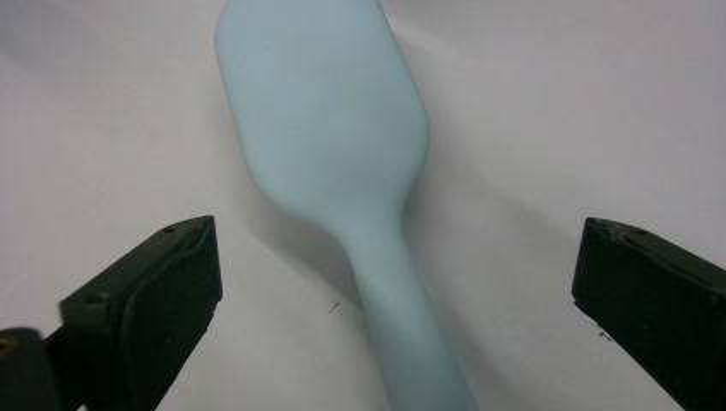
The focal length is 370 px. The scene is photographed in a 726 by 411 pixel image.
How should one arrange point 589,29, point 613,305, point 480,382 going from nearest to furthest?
point 613,305, point 480,382, point 589,29

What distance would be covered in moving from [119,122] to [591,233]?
217 mm

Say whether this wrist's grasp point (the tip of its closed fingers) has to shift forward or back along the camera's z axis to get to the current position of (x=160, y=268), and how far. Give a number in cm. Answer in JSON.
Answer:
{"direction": "back", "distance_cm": 4.6}

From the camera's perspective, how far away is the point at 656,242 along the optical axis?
0.075 meters

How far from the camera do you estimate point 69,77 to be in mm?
208

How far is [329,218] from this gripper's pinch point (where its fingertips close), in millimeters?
27

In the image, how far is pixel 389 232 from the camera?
0.419 feet

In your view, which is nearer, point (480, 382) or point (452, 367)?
point (452, 367)

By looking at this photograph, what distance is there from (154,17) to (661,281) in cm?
26.5

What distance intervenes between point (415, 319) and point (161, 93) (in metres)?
0.177

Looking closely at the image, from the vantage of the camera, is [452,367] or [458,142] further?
[458,142]

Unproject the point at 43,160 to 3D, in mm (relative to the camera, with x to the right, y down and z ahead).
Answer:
(-164, -23, 190)

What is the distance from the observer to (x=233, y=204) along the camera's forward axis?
6.76 inches

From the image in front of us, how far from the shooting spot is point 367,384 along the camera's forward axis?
0.141 metres

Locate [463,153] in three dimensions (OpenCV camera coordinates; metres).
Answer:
(0.046, -0.024, 0.170)

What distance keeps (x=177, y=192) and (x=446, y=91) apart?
139 millimetres

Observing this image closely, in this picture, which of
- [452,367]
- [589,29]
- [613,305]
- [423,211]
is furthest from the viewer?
[589,29]

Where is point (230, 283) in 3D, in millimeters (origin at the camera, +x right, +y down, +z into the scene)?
(-56, 34, 159)

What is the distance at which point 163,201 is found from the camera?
176 millimetres

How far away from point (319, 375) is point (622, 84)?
0.619 feet

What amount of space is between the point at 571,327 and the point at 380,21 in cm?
14.3

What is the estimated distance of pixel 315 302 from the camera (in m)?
0.153

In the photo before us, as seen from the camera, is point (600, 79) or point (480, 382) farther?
point (600, 79)

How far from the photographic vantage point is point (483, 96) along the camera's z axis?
17.9cm

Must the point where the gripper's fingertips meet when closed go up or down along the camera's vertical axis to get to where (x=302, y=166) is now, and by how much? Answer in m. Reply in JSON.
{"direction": "up", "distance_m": 0.020}

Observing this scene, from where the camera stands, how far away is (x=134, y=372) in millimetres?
59

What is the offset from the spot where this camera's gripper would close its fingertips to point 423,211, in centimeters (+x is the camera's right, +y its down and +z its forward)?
(1.8, -0.4, 5.0)
